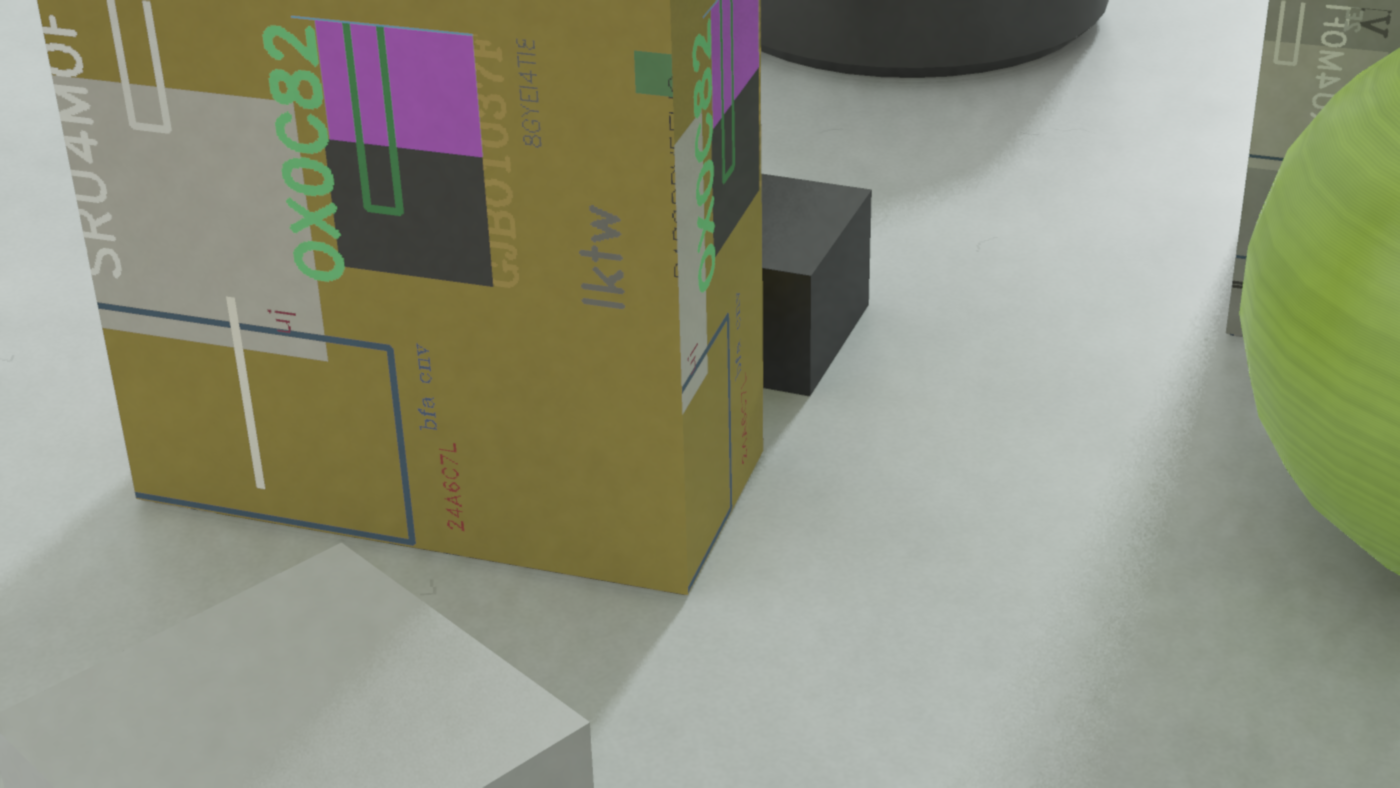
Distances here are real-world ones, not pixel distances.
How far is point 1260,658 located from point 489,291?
0.113 m

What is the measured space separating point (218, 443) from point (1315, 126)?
0.522 feet

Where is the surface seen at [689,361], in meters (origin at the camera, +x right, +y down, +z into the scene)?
(-0.001, -0.004, 0.271)

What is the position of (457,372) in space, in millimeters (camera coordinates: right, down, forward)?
(-33, -3, 279)

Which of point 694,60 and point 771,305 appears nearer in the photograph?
point 694,60

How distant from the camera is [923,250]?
37.5 cm

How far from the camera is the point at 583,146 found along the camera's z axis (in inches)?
10.04

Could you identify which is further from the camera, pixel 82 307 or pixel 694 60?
pixel 82 307

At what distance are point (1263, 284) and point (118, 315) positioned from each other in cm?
15.8

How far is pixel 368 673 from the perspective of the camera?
0.208 m

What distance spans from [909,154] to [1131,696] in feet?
0.548

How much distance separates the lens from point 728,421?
29.5 centimetres

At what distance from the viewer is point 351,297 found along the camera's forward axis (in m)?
0.278

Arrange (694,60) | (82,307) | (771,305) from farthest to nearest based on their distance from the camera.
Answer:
(82,307) > (771,305) > (694,60)

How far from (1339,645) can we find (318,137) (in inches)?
5.93

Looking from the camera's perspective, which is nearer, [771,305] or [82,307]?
[771,305]

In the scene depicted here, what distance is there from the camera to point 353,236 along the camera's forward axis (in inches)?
10.74

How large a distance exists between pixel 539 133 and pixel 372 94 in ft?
0.074

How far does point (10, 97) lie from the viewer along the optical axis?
444 millimetres

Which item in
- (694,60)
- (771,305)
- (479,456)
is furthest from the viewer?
(771,305)

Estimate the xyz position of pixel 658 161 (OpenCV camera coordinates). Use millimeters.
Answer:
(-5, -29, 253)

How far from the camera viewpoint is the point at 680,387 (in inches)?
10.59

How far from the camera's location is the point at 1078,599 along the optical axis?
0.285 metres
